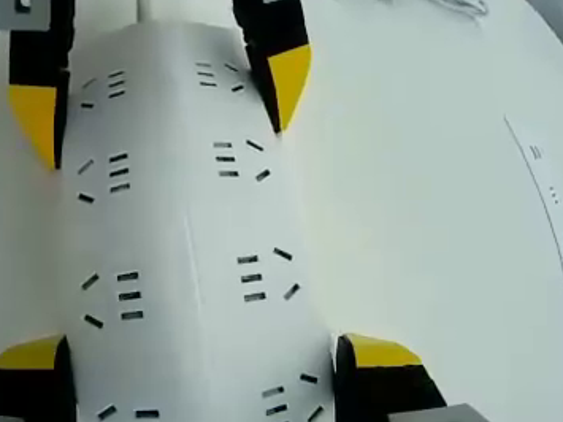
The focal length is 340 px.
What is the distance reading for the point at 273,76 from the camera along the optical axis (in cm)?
13.7

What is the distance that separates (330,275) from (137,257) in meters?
0.08

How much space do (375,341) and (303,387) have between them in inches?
1.10

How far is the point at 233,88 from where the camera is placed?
143 mm

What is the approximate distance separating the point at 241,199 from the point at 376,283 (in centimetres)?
7.7

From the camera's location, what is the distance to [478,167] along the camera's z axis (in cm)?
20.4

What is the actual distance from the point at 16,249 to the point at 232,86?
0.12m

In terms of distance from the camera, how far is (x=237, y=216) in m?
0.12

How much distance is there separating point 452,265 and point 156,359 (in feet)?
0.51

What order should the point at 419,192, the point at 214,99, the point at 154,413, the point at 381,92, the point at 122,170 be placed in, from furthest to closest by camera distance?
the point at 381,92 > the point at 419,192 > the point at 214,99 > the point at 122,170 > the point at 154,413

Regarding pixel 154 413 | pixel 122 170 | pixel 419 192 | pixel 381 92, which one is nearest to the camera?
pixel 154 413

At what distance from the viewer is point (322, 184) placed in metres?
0.16

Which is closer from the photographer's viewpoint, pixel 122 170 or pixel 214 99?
pixel 122 170

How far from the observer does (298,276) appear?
0.12 m

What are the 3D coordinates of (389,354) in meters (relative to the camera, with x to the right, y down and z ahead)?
(0.035, 0.044, 0.093)

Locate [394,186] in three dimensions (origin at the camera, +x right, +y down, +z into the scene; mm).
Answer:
(62, -13, 175)

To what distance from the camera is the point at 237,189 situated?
0.12 meters

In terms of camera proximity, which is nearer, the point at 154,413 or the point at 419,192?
the point at 154,413

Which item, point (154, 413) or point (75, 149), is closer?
point (154, 413)

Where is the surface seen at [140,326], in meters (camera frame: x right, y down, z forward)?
(-0.042, 0.036, 0.093)

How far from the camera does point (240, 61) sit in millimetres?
153

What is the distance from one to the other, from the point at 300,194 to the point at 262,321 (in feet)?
0.23

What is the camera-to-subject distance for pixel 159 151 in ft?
0.38
